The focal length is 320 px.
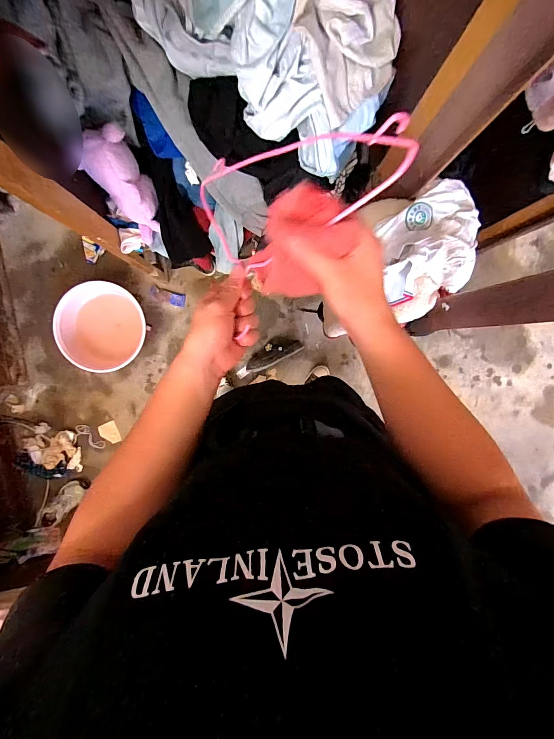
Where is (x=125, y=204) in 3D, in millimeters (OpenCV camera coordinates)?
(-400, -435, 849)

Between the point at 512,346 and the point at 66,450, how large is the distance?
2.06 m

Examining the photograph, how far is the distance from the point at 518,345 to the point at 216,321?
5.180 feet

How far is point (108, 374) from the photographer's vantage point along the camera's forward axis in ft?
4.76

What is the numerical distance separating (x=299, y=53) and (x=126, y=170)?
0.46m

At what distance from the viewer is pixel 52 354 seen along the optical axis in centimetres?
145.3

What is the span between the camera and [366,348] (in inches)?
14.35

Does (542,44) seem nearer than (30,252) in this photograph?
Yes

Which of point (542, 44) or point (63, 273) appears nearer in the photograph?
point (542, 44)

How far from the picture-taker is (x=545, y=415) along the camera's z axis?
4.843 feet

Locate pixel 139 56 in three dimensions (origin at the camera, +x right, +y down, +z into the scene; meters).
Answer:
(-0.282, -0.643, 0.661)

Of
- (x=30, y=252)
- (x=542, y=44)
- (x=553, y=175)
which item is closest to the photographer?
(x=542, y=44)

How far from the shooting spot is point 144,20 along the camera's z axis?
2.070ft

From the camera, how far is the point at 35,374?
144.9 cm

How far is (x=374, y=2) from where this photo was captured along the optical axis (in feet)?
1.98

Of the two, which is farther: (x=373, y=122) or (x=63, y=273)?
(x=63, y=273)

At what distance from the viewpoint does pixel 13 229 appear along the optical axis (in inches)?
54.42

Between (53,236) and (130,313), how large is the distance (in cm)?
48.8

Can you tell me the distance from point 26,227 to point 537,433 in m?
2.46

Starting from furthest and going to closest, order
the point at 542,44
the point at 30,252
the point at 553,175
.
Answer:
1. the point at 30,252
2. the point at 553,175
3. the point at 542,44

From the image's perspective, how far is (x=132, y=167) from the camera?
78.9 cm

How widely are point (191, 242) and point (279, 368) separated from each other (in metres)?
0.69

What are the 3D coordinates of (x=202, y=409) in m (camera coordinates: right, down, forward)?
(-0.093, 0.050, 0.402)
